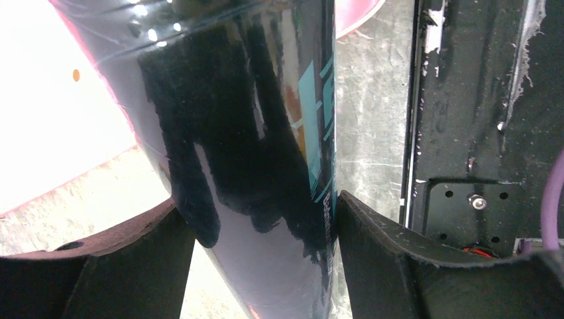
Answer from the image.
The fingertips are 11.8 centimetres off the work surface.
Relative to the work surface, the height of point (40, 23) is 1.9 centimetres.
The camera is 25.2 centimetres above the work surface.
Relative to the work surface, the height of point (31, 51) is 1.9 centimetres.
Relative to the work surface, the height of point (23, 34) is 1.9 centimetres.
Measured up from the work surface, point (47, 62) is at 1.9 centimetres.
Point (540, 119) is 0.0 centimetres above the work surface.
